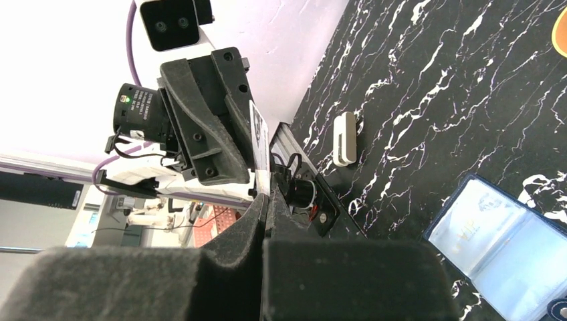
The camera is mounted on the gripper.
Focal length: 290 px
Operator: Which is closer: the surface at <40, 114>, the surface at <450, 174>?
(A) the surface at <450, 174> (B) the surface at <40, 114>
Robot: (A)
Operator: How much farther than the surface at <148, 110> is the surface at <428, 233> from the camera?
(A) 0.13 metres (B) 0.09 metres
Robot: (B)
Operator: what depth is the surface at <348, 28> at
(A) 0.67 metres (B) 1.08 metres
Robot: (A)
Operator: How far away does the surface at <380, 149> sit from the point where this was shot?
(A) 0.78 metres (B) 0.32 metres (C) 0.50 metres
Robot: (C)
